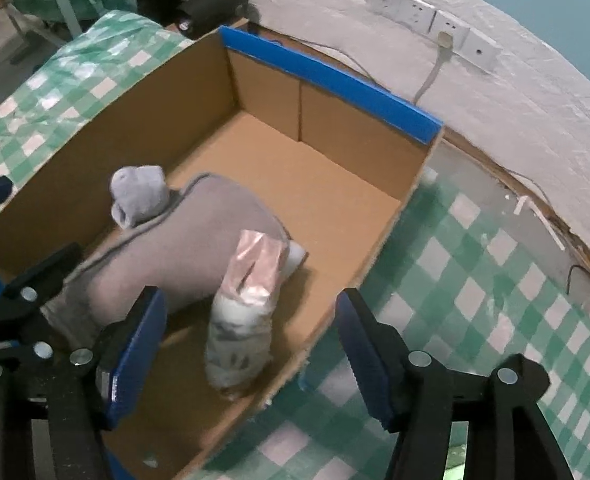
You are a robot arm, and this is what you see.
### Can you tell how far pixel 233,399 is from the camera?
From where the picture was taken, pixel 233,399 is about 23.1 centimeters away.

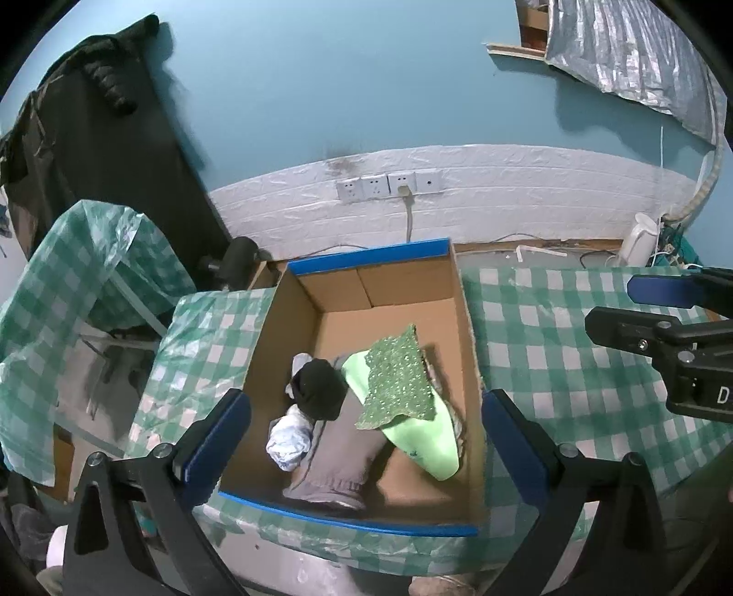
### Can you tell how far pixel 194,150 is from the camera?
From where the picture was taken, pixel 194,150 is about 73.6 centimeters away.

